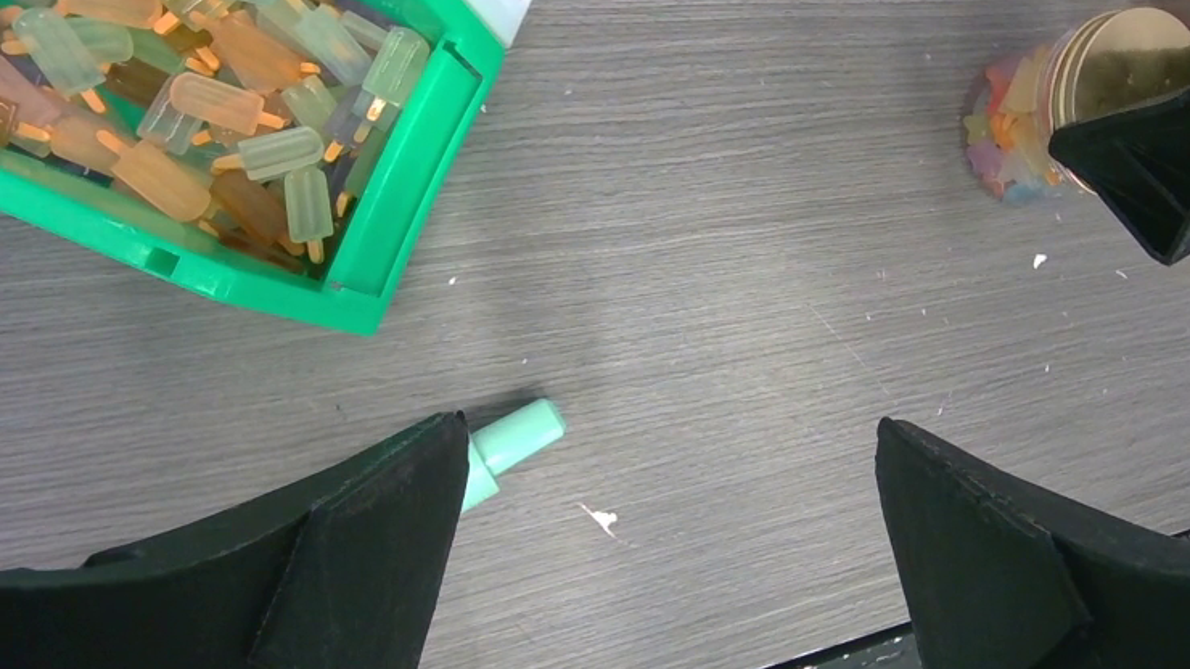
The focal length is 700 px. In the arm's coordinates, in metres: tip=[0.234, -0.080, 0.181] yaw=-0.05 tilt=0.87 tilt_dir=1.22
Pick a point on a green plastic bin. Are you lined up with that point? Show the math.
Green plastic bin: at (82, 211)
Where the gripper would land, going straight down: (549, 363)
Gap right in the picture ≈ -0.137 m
Gap up in the picture ≈ 0.051 m
Picture right, in the arm's axes = (cos(yaw), sin(yaw)) = (cos(-0.05), sin(-0.05)) = (0.999, -0.050)
Picture up, in the arm's axes = (-sin(yaw), cos(yaw)) = (0.050, 0.999)
Move = gap right × picture right + gap up × picture up = -0.137 × (0.999, -0.050) + 0.051 × (0.050, 0.999) = (-0.134, 0.058) m
Target = tip + move = (0.234, -0.080) + (-0.134, 0.058) = (0.100, -0.022) m
Length of the move = √((-0.134)² + 0.058²) = 0.146 m
Lined up (within 0.02 m)? 0.146 ≥ 0.02, so no
